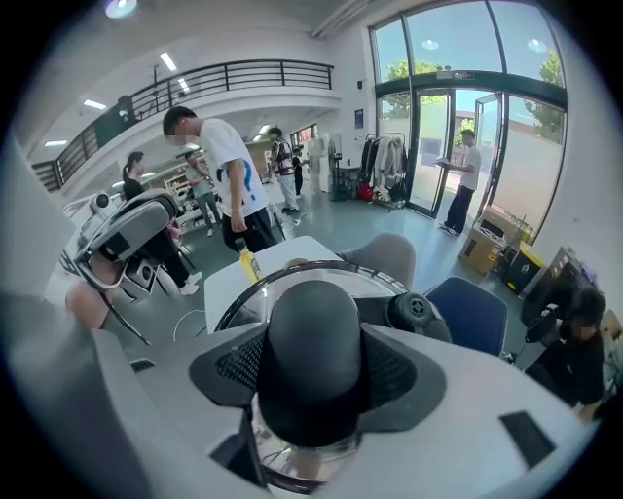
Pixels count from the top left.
1. Work out how far the surface at (314, 159) is from the camera's viewpoint. Round it.
Approximately 16 feet.
2. closer one? the surface at (186, 192) / the surface at (426, 249)
Pretty sure it's the surface at (426, 249).
3. Depth of the surface at (425, 222) from the viewer? Round it.
Maybe 9 feet.
4. When you look at this picture and think about how far things are from the camera, which would you say is nearer, the surface at (444, 198) or the surface at (217, 211)?
The nearer one is the surface at (444, 198).
5. How far into the scene is the surface at (435, 211), counting from the camera? Round it.
Depth: 9 feet.
